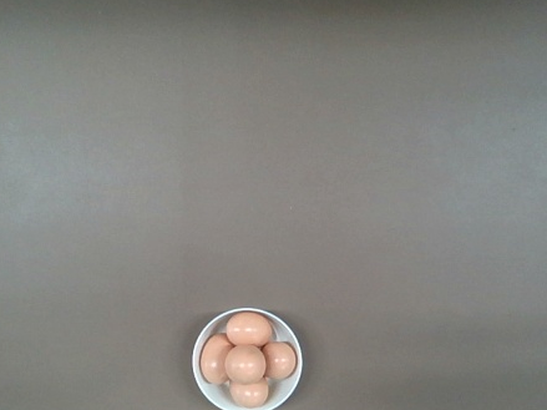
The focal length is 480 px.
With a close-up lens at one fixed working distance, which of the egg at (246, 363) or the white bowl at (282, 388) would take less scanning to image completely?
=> the egg
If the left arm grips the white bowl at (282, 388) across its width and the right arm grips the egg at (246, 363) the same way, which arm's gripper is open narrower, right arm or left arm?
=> right arm
